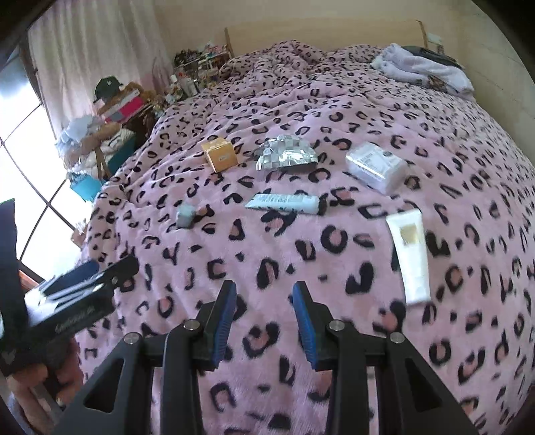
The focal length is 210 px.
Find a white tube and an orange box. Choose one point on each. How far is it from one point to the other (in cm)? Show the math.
White tube: at (410, 254), depth ≈ 17.7 cm
Orange box: at (221, 156), depth ≈ 34.7 cm
Difference across the image ≈ 28.2 cm
Depth difference = 34.7 - 17.7 = 17.0 cm
Total distance = √(difference across the image² + depth difference²) = √(28.2² + 17.0²) = 32.9 cm
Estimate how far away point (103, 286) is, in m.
0.104
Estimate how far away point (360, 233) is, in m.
0.225
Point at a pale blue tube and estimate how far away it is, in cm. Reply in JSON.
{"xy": [284, 202], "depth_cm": 27.3}
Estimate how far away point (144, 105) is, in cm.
102.5
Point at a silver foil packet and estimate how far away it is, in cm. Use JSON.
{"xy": [288, 156], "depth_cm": 30.8}
